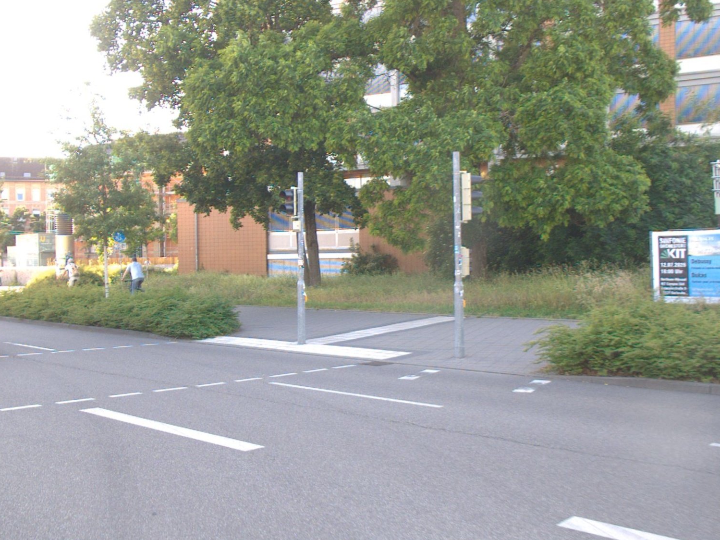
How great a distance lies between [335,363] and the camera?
1361cm

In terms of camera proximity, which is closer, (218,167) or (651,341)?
(651,341)

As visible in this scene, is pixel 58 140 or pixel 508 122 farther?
pixel 508 122

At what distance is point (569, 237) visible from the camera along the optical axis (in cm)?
3058

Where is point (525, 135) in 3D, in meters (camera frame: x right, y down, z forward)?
(4.70, -3.64, 22.18)

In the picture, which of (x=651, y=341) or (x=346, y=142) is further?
(x=346, y=142)

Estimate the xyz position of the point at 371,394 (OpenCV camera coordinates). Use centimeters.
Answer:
(14, 154, 1010)

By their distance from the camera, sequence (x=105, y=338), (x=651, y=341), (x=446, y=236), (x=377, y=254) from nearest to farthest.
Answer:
1. (x=651, y=341)
2. (x=105, y=338)
3. (x=446, y=236)
4. (x=377, y=254)

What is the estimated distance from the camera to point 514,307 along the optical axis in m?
20.6

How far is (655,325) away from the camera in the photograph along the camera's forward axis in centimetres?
1099

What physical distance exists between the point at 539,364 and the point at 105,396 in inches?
267

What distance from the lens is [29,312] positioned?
24368 mm

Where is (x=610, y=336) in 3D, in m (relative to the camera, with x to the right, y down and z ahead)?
(3.56, 0.90, 11.17)

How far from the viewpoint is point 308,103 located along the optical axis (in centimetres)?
2177

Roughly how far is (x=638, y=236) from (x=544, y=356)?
1726 cm

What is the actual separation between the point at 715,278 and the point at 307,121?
37.4 ft

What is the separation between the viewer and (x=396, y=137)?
22.4m

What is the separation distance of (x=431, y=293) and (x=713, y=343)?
1344 cm

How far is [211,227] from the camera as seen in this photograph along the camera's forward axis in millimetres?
44695

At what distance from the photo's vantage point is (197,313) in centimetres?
1847

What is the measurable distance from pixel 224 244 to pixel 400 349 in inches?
1204

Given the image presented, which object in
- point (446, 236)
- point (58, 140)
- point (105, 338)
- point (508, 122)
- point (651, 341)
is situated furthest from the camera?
point (446, 236)

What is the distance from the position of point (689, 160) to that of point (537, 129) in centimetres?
861
